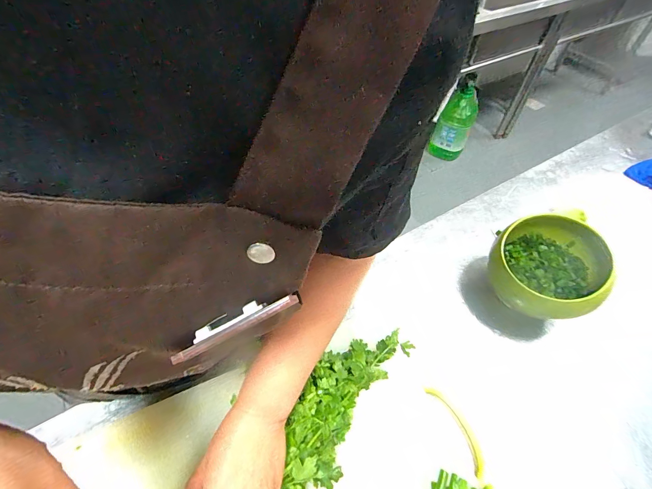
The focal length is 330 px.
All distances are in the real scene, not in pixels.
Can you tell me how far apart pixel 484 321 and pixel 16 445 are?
1.626ft

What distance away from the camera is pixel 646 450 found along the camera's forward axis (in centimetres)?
37.5

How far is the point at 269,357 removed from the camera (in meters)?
0.310

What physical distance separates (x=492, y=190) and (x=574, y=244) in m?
0.201

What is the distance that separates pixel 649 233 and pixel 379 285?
1.817ft

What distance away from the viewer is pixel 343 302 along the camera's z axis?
30.1 cm

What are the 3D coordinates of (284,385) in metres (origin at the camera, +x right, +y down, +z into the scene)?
(-0.040, 0.135, 0.311)

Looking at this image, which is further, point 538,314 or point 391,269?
point 391,269

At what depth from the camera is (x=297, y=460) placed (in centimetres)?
32.5

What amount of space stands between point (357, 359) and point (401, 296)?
179mm

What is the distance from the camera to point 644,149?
2.203 ft

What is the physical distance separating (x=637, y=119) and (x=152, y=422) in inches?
49.23

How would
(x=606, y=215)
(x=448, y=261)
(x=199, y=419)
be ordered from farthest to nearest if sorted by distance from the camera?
1. (x=606, y=215)
2. (x=448, y=261)
3. (x=199, y=419)

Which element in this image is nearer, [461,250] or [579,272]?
[579,272]

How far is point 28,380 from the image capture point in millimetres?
155

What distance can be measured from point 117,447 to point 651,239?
933mm

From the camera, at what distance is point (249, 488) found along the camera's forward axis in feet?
0.925

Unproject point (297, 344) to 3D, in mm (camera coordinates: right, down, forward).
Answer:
(-27, 94, 306)

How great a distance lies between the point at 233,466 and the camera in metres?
0.286

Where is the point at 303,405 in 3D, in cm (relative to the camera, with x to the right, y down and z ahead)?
(-2.4, 16.9, 34.1)

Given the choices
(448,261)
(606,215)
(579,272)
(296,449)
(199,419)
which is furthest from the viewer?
(606,215)

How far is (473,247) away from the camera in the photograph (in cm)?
54.6

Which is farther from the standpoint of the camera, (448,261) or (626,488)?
(448,261)
